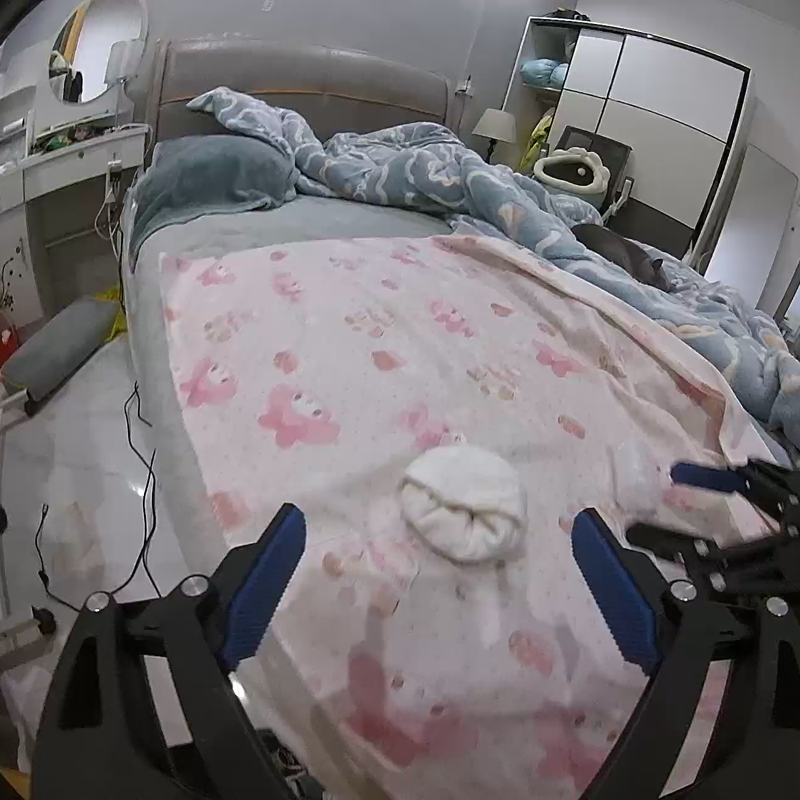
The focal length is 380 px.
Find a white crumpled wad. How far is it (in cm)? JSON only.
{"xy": [464, 502], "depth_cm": 19.0}
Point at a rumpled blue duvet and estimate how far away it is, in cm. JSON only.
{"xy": [440, 173], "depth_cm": 73.9}
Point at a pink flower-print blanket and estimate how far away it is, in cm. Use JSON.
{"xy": [378, 345], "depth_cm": 34.2}
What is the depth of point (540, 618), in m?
0.176
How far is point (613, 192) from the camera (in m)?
1.657
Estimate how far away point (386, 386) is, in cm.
30.0
